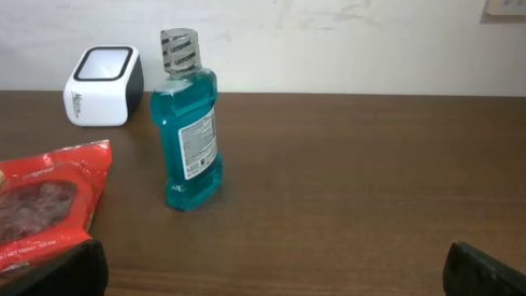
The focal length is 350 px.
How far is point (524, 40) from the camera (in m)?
0.57
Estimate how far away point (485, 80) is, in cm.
61.0
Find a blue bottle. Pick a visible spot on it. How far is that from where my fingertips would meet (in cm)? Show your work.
Where the fingertips would meet: at (272, 259), depth ≈ 9.5 cm
Blue bottle: at (184, 96), depth ≈ 30.1 cm
Forward = object depth − fingertip depth = 30.1 − 9.5 = 20.6 cm
Right of the fingertips ≈ -7.6 cm
Down from the fingertips ≈ -6.5 cm
Straight-line distance = √(forward² + right² + down²) = √(20.6² + (-7.6)² + (-6.5)²) = 22.9 cm
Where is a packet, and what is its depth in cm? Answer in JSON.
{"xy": [36, 217], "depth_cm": 30.5}
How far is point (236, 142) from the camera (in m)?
0.48
